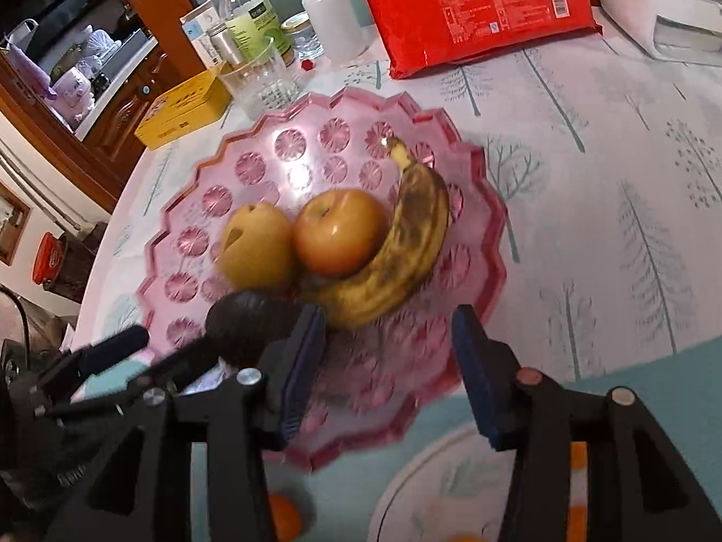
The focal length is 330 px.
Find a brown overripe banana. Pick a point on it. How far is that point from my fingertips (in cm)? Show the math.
Where the fingertips would meet: pixel (390, 316), depth ≈ 12.9 cm
Brown overripe banana: pixel (402, 265), depth ≈ 18.6 cm
Forward = object depth - fingertip depth = 18.6 - 12.9 = 5.7 cm
Right of the fingertips ≈ 0.7 cm
Down from the fingertips ≈ -1.4 cm
Total distance = sqrt(forward^2 + right^2 + down^2) = sqrt(5.7^2 + 0.7^2 + (-1.4)^2) = 5.9 cm
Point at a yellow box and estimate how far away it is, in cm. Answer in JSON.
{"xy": [197, 103], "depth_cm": 40.4}
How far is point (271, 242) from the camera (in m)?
0.218
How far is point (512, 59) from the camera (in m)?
0.338
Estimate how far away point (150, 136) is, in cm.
44.5
